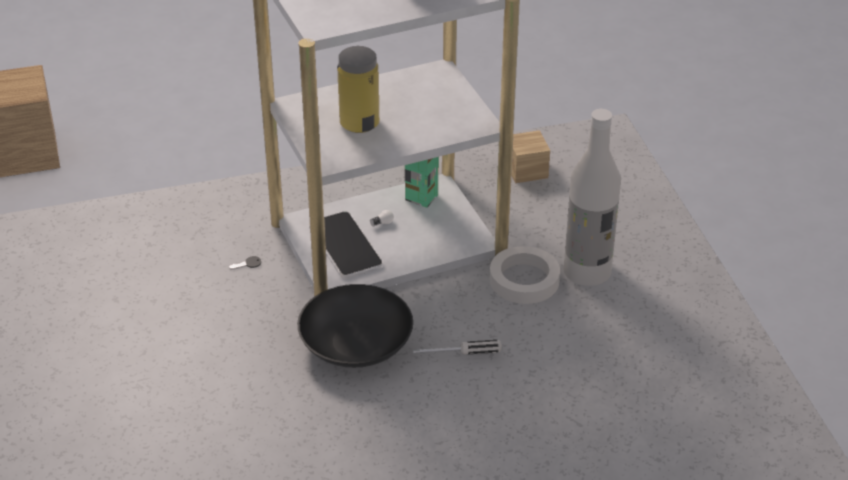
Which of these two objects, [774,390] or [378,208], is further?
[378,208]

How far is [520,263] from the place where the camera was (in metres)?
2.424

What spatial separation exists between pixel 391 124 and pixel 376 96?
0.064m

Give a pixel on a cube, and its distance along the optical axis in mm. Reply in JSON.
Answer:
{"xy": [530, 157], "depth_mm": 2559}

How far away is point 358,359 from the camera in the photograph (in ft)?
7.400

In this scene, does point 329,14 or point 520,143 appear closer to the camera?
point 329,14

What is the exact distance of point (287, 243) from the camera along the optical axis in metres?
2.466

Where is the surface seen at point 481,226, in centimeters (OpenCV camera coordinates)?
(9.3, -2.2, 247.4)

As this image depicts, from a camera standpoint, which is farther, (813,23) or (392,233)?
(813,23)

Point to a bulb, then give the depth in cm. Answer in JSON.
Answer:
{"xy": [382, 218], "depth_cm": 246.2}

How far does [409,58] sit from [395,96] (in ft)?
6.327

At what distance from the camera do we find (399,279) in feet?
7.825

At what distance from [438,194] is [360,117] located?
323 mm

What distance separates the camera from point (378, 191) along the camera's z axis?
100.14 inches

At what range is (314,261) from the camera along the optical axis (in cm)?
228.3

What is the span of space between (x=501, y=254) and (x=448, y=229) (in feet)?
0.359

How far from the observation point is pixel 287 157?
3.907 meters

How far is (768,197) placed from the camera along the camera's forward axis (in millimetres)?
3782

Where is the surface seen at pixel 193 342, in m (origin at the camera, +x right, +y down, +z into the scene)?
(-0.347, 0.154, 2.289)
